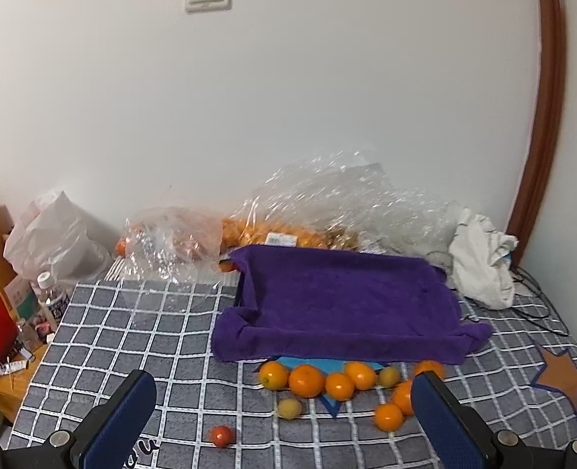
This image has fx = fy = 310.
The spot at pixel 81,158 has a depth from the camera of 57.0 centimetres.
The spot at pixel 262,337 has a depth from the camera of 35.0 centimetres.
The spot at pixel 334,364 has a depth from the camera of 35.3 centimetres.
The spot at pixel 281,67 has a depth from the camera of 53.2 centimetres.
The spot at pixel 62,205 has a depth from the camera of 48.3 centimetres.
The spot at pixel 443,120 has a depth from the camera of 58.4 centimetres.
